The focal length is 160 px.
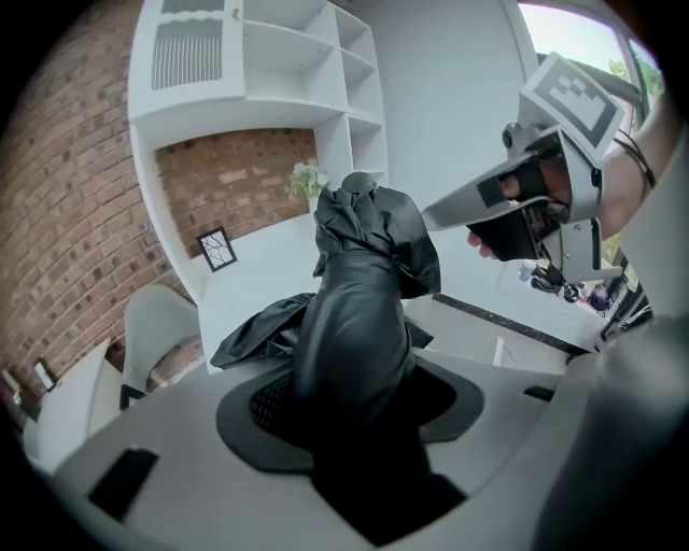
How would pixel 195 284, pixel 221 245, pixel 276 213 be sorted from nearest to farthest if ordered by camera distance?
pixel 195 284
pixel 221 245
pixel 276 213

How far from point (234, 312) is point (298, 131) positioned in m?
0.883

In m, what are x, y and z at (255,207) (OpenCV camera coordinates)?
(-0.417, -0.299, 0.665)

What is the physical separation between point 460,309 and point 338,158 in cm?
138.4

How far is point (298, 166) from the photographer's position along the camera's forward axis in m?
0.531

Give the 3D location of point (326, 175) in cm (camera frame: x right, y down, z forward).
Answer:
(-7.4, -36.6, 56.5)

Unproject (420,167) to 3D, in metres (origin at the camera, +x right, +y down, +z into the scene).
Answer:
(0.505, -0.714, 0.940)

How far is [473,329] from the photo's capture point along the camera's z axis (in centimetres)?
101.5

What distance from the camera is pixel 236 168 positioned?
0.542 m

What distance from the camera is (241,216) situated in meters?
0.634

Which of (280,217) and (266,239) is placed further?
(280,217)

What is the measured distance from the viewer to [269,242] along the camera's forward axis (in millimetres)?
686

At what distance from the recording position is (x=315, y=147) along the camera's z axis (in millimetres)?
700

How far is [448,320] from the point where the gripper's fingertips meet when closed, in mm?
1338

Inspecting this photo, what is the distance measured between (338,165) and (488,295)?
4.255 feet

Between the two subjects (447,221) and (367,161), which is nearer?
(447,221)

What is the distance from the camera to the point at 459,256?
3.326 ft

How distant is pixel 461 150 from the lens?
2.368ft

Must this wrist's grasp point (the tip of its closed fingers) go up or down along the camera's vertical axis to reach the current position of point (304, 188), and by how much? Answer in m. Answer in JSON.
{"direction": "up", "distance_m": 0.371}

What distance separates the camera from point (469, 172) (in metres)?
0.757

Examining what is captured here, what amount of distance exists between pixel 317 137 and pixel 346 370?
93.2 centimetres

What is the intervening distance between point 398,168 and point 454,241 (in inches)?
25.97

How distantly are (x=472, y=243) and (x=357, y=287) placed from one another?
0.461 feet

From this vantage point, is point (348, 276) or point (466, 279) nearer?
point (348, 276)

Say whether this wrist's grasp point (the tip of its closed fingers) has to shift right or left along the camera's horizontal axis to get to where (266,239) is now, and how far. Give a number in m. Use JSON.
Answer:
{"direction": "left", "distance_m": 0.361}

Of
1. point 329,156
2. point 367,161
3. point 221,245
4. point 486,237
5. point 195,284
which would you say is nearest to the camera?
point 486,237

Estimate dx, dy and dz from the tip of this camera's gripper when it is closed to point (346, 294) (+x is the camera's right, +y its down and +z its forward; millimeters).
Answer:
(-8, -41, -23)
